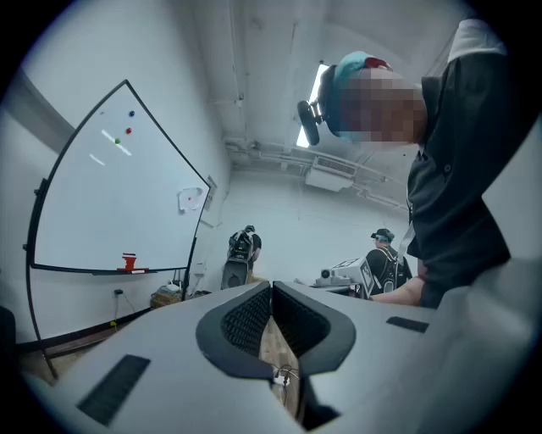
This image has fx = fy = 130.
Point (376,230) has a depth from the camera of 2789 mm.
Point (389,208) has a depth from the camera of 3006 mm.
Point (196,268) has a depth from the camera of 2099 mm.
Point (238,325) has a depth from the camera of 62 mm.
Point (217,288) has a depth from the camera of 2217 mm.
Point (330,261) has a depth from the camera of 2519 mm.
